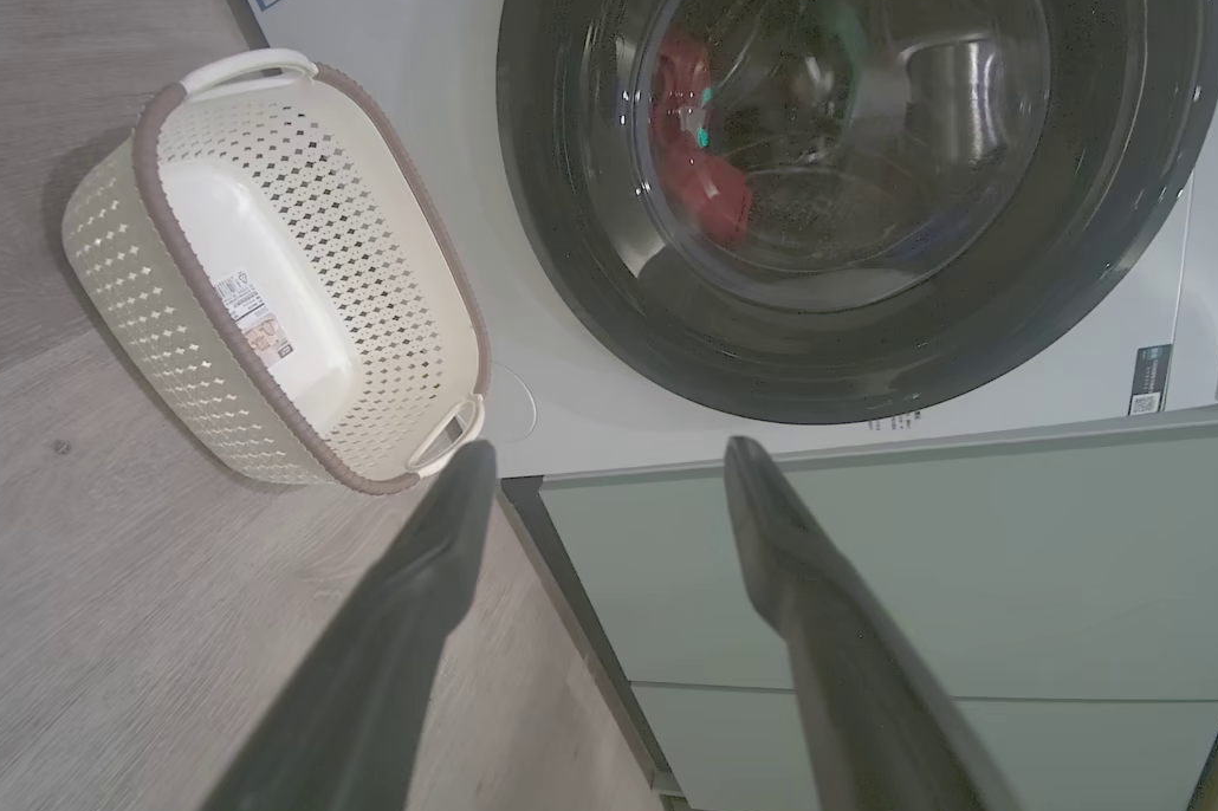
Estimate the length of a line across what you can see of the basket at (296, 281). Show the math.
True span ≈ 27.0 cm
Edge pixels: (137, 366), (432, 209)
Apparent span = √((432 − 137)² + (366 − 209)²) = 334 px
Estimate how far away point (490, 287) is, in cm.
61.8
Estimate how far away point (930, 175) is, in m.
0.476
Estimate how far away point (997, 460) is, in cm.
59.1
